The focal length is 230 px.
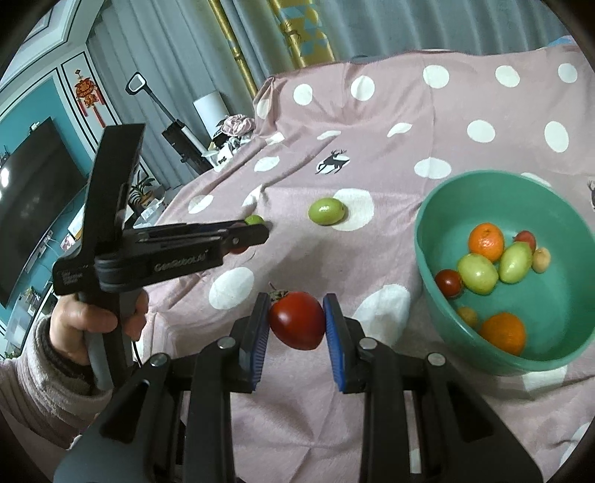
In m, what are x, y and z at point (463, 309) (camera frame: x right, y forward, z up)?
(0.138, 0.148, -0.056)

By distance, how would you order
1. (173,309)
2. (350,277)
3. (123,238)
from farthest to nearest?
1. (173,309)
2. (350,277)
3. (123,238)

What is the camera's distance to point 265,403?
5.68 inches

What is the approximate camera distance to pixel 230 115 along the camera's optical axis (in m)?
1.20

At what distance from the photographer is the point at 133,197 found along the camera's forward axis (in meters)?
1.89

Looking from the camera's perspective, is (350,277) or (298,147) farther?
(298,147)

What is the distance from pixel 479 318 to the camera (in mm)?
151

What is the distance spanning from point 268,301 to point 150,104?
2.22m

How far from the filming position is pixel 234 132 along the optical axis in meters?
0.78

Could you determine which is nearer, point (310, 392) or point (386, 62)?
point (310, 392)

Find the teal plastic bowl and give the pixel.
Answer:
[439, 208]

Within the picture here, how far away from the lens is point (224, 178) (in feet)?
1.87

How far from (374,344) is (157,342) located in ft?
0.93

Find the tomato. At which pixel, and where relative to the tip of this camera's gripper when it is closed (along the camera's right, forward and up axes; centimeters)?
(296, 320), offset (-0.2, -2.6, 0.0)

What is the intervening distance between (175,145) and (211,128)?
1.094 feet

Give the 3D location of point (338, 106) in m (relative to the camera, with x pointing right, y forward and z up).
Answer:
(0.110, 0.544, 0.378)

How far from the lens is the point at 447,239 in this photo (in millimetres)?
210

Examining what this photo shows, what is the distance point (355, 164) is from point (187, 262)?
372 mm

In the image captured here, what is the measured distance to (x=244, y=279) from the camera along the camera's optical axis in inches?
11.76
